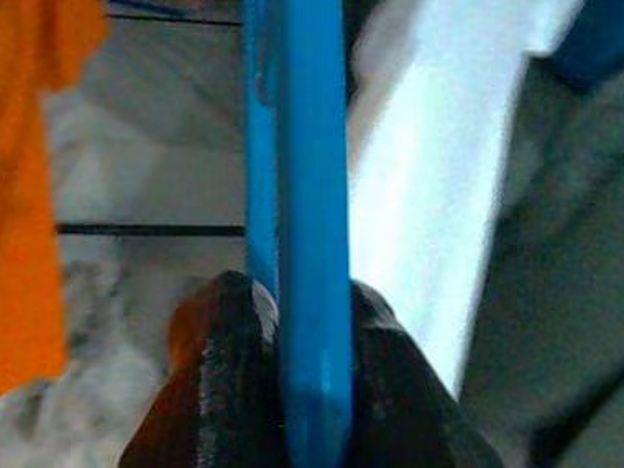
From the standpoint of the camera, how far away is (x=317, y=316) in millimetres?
66

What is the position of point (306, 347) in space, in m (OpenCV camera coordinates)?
(-0.001, 0.011, 0.065)

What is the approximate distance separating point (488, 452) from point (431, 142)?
359 millimetres

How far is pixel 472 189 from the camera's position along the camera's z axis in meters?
0.48

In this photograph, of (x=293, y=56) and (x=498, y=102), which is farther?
(x=498, y=102)

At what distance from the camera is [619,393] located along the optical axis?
2.078ft

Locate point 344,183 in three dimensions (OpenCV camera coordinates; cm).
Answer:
(0.3, -0.5, 7.2)

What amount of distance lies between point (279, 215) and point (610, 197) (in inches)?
24.37

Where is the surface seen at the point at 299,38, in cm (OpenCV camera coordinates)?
(-0.2, -2.2, 7.6)

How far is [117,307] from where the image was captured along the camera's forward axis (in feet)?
2.88

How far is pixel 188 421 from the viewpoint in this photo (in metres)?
0.06

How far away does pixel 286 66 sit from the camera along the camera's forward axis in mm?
75

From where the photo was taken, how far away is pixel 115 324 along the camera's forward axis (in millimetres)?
861

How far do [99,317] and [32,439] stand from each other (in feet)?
0.61

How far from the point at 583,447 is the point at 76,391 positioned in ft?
1.86

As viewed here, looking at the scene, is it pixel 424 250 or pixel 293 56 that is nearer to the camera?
pixel 293 56

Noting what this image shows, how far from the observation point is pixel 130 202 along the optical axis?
100.7 centimetres

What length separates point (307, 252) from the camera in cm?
6.8

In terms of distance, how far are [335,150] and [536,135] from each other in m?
0.66
